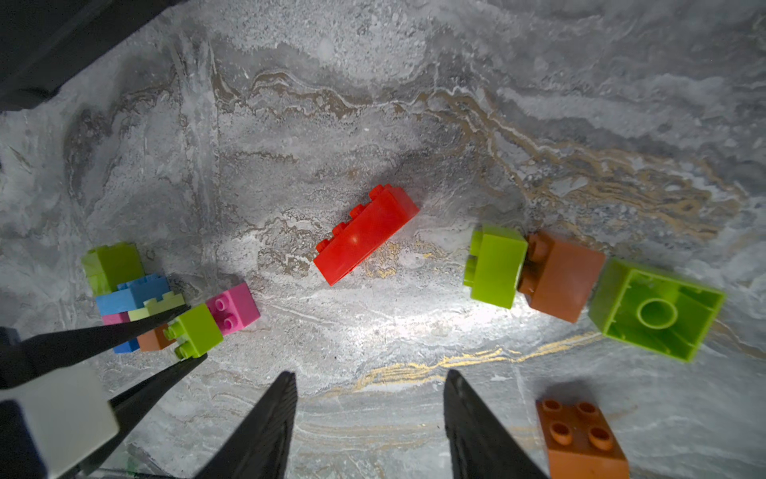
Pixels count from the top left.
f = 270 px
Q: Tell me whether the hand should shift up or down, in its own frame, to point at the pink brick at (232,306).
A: down
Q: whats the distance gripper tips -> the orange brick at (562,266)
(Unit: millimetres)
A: 95 mm
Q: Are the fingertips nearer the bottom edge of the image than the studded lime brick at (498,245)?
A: yep
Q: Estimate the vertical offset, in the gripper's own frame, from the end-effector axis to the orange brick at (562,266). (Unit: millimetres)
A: up: 23 mm
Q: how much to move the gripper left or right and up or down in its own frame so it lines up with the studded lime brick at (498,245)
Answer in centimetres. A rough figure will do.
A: right: 6 cm and up: 3 cm
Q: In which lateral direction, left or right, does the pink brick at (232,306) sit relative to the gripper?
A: left
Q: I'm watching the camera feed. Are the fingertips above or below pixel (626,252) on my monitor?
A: below
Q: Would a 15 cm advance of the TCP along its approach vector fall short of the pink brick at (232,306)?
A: nope
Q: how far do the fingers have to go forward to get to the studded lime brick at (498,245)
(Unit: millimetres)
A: 49 mm
